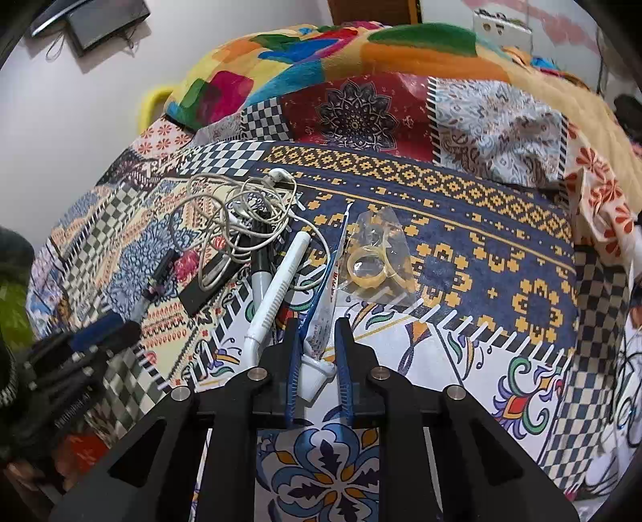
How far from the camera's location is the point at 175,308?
16.1cm

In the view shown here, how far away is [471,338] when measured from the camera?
105 mm

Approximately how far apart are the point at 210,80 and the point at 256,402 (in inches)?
25.03

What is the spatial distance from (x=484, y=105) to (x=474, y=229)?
0.510 ft

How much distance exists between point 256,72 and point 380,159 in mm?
408

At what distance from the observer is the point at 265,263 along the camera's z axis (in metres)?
0.143

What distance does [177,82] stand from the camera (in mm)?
896

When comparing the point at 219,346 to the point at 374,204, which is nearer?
the point at 219,346

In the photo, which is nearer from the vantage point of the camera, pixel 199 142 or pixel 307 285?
pixel 307 285

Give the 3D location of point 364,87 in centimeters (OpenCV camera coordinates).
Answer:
(6.1, -21.5, 23.7)

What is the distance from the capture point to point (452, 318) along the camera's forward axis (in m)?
0.114

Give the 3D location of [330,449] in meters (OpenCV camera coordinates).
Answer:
(0.008, 0.089, 0.096)

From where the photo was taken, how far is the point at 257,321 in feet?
0.377

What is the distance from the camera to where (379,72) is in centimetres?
21.9

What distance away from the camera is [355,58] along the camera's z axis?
0.222m

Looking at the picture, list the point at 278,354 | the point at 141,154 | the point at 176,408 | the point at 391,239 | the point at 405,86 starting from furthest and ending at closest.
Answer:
the point at 141,154
the point at 405,86
the point at 391,239
the point at 278,354
the point at 176,408

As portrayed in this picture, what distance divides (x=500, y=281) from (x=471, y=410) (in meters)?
0.092
